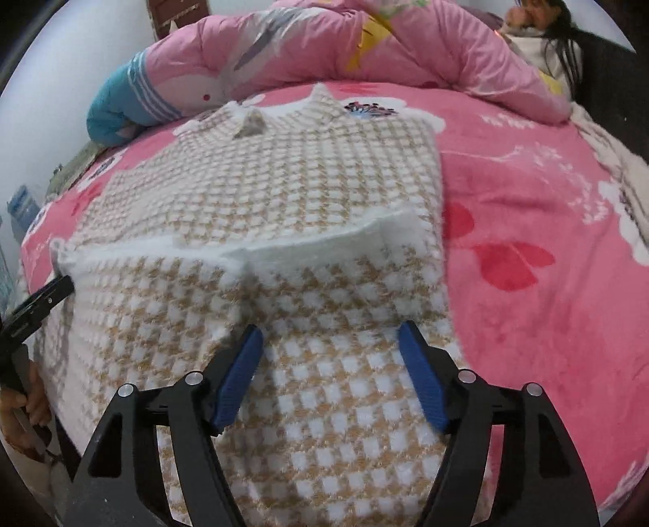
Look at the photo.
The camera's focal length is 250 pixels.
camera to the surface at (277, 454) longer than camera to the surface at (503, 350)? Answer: No.
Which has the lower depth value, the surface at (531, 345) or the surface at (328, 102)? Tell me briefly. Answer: The surface at (531, 345), I think.
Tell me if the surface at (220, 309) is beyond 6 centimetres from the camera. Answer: Yes.
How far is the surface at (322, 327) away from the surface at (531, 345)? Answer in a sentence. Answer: They're about 12.8 centimetres apart.
